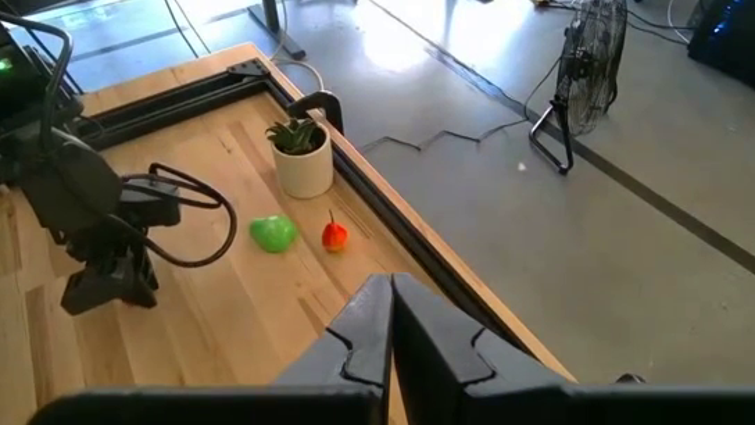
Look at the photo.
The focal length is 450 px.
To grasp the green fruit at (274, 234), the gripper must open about 5.6 cm.
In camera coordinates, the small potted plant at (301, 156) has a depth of 54.9 cm.
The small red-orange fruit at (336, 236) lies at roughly 52.7 cm from the camera.
